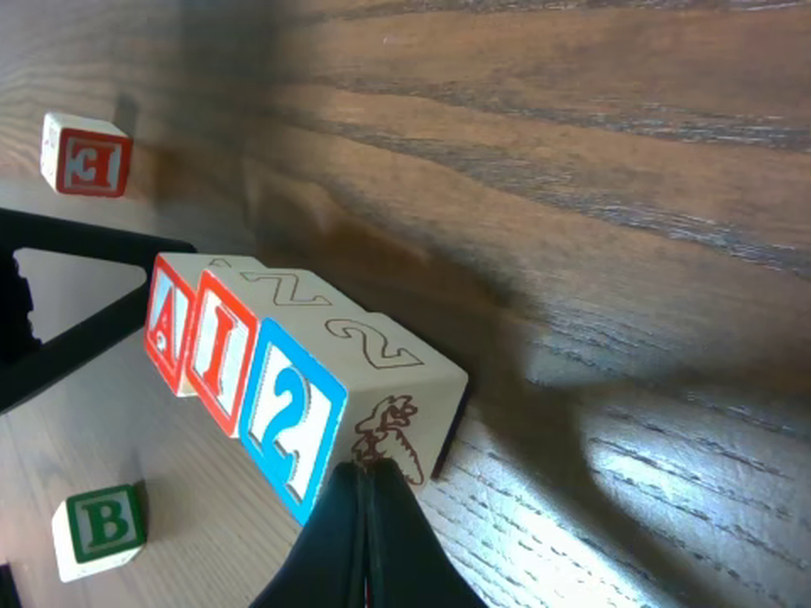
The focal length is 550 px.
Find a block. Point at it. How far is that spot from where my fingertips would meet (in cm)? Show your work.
Where the fingertips would meet: pixel (357, 502), depth ≈ 9.5 cm
Block: pixel (98, 526), depth ≈ 23.8 cm
Forward = object depth - fingertip depth = 23.8 - 9.5 = 14.3 cm
Right of the fingertips ≈ -11.3 cm
Down from the fingertips ≈ 6.4 cm
Straight-line distance = sqrt(forward^2 + right^2 + down^2) = sqrt(14.3^2 + (-11.3)^2 + 6.4^2) = 19.3 cm
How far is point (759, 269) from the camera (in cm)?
7.3
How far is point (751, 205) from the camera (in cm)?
7.3
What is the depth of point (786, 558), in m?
0.07
